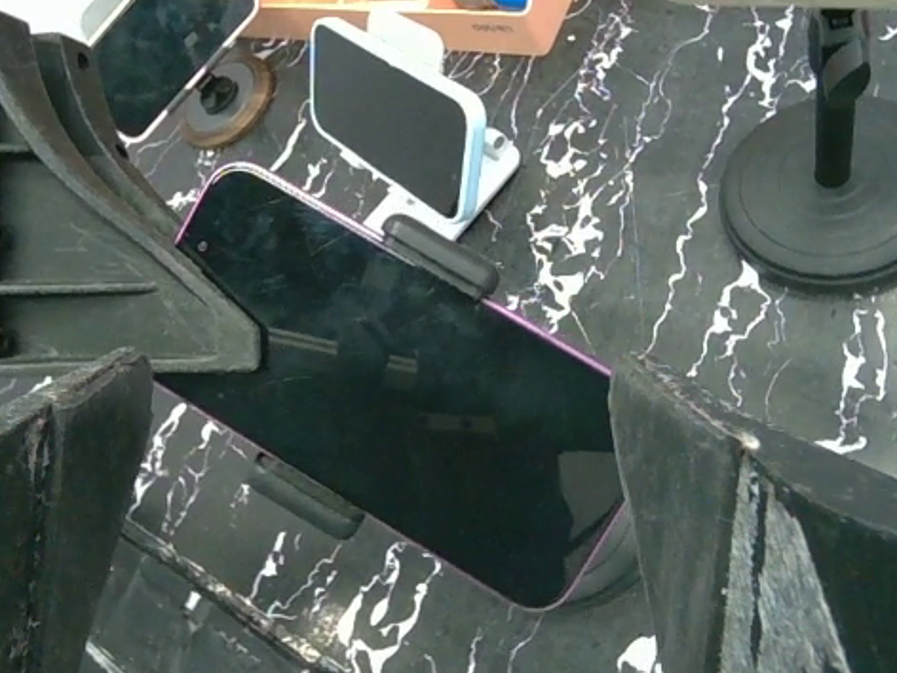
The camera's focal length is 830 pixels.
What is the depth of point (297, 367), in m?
0.232
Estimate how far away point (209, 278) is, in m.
0.233
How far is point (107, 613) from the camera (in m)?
0.525
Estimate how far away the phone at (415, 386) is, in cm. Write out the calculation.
True size ≈ 6.8 cm
Edge pixels: (347, 505), (468, 296)
Size in the image = √((468 - 347)² + (505 - 296)²) = 241 px
Distance from the camera = focal length · true size / size in the image = 830 · 6.8 / 241 = 23.4 cm
